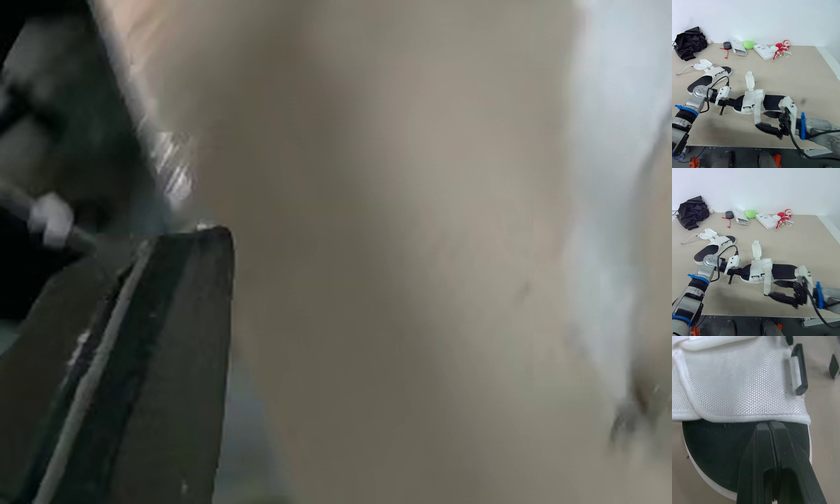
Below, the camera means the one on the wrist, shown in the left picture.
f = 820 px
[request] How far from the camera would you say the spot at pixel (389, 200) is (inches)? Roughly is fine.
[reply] About 9 in
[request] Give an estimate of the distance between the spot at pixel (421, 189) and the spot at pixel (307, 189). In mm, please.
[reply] About 36 mm
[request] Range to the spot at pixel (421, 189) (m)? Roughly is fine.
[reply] About 0.22 m
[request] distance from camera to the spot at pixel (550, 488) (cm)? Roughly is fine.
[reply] About 16 cm
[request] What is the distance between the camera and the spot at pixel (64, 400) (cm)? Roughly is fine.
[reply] About 7 cm
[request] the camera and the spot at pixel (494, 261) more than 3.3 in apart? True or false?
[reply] True
